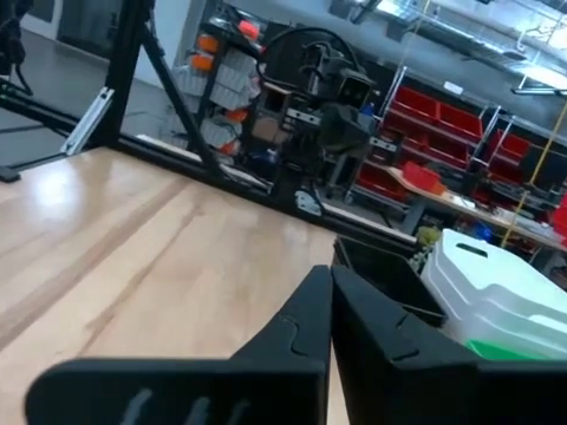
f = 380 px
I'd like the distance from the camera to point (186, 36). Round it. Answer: 4.2 m
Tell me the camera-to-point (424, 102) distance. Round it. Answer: 3.7 m
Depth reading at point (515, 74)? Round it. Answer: 4.4 m
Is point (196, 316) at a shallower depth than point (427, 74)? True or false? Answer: true
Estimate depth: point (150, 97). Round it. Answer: 3.8 m
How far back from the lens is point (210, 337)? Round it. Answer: 0.3 m
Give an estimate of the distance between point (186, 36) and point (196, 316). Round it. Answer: 4.5 m
